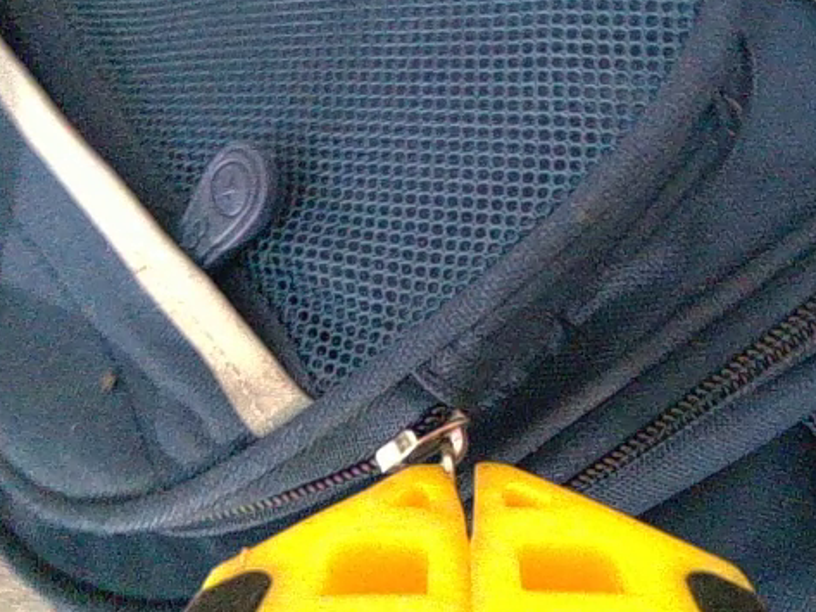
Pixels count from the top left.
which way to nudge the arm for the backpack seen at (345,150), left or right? left
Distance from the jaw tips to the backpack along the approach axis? 3 centimeters
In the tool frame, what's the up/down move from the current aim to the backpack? 4 centimeters up
